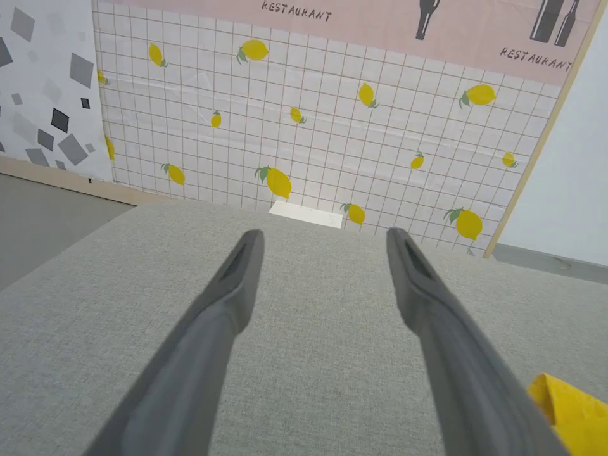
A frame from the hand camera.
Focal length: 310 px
### Check: the tiled lemon-print panel at (313,126) nearer than 48 cm to camera? Yes or no?
no

### Check: the spot at (243,250) nearer than 6 cm to camera? Yes or no?
no

### Check: the spot at (255,37) nearer than 200 cm to camera? Yes or no?
yes

### Check: the spot at (516,75) nearer than 98 cm to camera? Yes or no?
yes

### Check: the spot at (193,277) nearer than 20 cm to camera? Yes or no?
no

